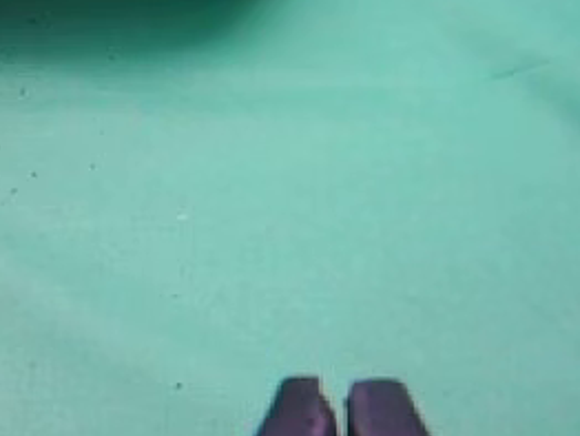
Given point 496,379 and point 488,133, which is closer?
point 496,379

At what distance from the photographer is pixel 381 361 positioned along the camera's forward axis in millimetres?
300

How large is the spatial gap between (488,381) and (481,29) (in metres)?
0.17

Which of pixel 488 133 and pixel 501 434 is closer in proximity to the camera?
pixel 501 434

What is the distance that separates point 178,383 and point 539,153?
0.473ft

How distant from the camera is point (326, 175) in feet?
1.17

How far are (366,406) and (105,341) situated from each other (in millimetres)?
212

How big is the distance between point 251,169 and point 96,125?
0.06 metres

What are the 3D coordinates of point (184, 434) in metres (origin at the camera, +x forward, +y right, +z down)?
(0.287, -0.027, 0.055)

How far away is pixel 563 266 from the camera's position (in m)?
0.32

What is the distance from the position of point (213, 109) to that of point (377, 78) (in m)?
0.06

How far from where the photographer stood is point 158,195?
35.3 cm

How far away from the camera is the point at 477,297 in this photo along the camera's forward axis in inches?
12.40

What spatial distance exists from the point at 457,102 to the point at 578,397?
0.424ft

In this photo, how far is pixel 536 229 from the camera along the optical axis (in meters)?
0.33

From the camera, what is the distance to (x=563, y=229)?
33.3 centimetres

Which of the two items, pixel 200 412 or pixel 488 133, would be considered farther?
pixel 488 133

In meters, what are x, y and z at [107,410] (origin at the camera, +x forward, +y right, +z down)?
(0.293, -0.048, 0.050)

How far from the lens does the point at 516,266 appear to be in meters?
0.32

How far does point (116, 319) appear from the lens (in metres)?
0.32

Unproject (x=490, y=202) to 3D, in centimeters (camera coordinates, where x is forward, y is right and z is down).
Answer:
(34.4, 6.4, -0.5)
